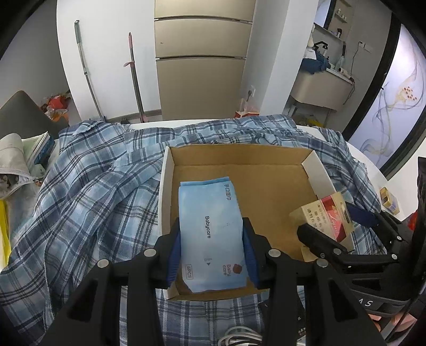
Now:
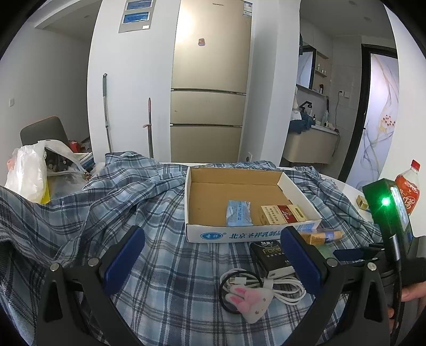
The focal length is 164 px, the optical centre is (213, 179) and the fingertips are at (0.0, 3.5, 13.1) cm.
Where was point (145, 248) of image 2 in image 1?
[122, 303]
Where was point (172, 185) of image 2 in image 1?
[145, 178]
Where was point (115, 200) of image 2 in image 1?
[70, 224]
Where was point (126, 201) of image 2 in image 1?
[81, 231]
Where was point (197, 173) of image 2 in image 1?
[182, 153]
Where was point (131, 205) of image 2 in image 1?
[89, 238]
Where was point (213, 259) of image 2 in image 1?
[210, 319]
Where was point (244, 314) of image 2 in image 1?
out of view
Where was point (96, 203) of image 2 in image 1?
[50, 241]
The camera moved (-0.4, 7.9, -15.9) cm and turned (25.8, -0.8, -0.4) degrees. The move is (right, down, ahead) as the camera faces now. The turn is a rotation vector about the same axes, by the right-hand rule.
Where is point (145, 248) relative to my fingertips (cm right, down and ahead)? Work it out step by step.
Same point in image 1: (122, 303)
Lens distortion: too large to triangulate
Estimated depth ~ 20.6 cm
Right of the camera ~ -9.7 cm
Down from the camera ~ 10.0 cm
From the fingertips = (right, down, depth) - fingertips = (-9.7, 10.0, 20.6) - (0.0, 3.5, 13.1) = (-9.7, 6.5, 7.5) cm
Is that point where the fingertips would close? no
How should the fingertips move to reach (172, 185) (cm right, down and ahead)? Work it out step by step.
Same point in image 1: (145, 178)
Lens distortion: small
Corrected for the turn = (145, 178) rotated by (-25.8, 0.8, 0.4) degrees = (140, 256)
Parallax in y = 256 - 185 = 71 px
Pixels from centre = 256 - 179 = 77 px
Depth = (focal length * move down - pixels from centre * move ahead) / parallax = (164 * 7.9 - 77 * (-15.9)) / 71 = (1295.6 - (-1224.3)) / 71 = 2519.9 / 71 = 35.5 cm
Right of the camera = (x - centre x) * depth / focal length = (172 - 213) * 35.5 / 164 = -8.9 cm
Down from the camera = (y - centre y) * depth / focal length = (185 - 179) * 35.5 / 164 = 1.3 cm
From the fingertips = (right, down, depth) - fingertips = (-8.9, 1.3, 35.5) - (0.0, 3.5, 13.1) = (-8.9, -2.2, 22.4) cm
Is that point where the fingertips would close? no
